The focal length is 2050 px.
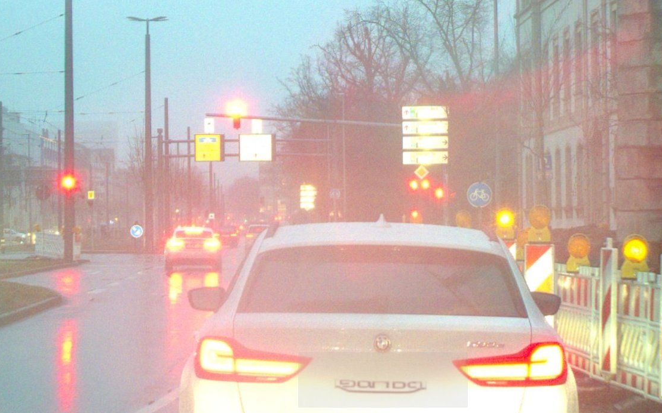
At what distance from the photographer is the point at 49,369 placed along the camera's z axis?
8.47 m

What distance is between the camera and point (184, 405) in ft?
27.1

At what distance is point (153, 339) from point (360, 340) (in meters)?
0.83

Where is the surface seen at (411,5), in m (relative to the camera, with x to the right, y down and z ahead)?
(3.03, -7.45, 76.50)

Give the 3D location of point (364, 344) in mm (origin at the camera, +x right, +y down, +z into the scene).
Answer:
(136, 555, 8259)

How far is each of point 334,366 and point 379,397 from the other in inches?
8.8

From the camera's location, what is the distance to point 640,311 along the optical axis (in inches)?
670

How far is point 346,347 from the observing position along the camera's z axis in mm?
8273

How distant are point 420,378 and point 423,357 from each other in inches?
3.7

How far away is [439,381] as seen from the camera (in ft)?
27.1

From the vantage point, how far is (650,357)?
1444 centimetres

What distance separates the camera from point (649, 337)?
14.4 m

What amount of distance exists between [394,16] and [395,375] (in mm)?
68786

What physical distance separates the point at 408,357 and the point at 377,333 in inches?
6.5

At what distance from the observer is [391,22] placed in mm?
76624

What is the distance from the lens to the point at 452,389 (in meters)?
8.29

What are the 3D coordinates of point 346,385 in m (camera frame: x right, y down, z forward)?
(0.06, 0.72, 8.24)

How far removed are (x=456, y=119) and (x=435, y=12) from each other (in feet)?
13.3
